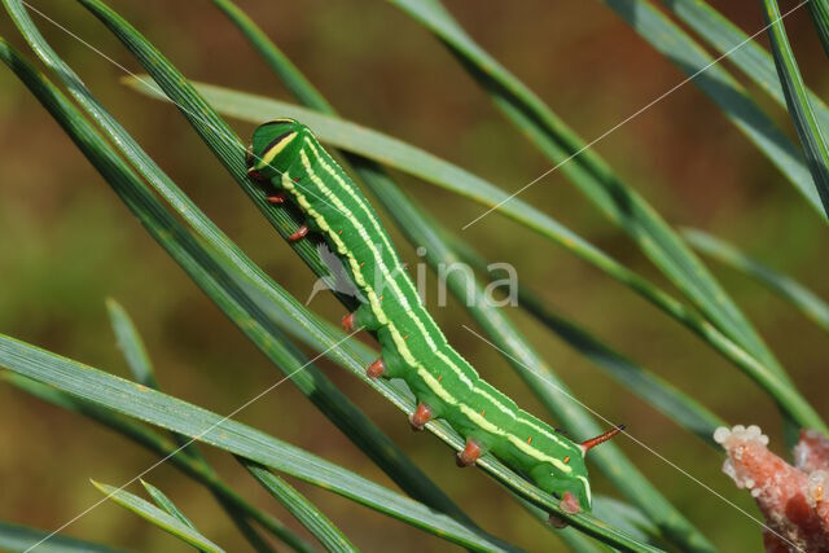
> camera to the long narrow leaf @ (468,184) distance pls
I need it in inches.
It's 3.0 inches away.
